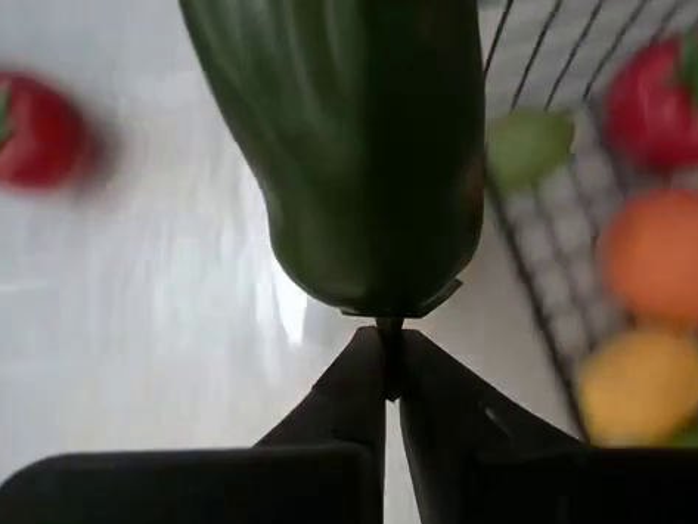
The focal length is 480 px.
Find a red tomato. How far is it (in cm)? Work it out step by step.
Location: (685, 90)
Endpoints: (683, 37), (683, 166)
Apparent size = 166 - 37 = 129 px
True size ≈ 6.4 cm
Depth = focal length * true size / apparent size = 480 * 6.4 / 129 = 23.8 cm
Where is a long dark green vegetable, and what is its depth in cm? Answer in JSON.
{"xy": [347, 78], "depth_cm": 7.7}
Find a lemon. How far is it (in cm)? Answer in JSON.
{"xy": [642, 377], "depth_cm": 24.1}
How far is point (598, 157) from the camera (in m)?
0.288
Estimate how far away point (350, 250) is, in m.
0.093
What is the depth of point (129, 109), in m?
0.311
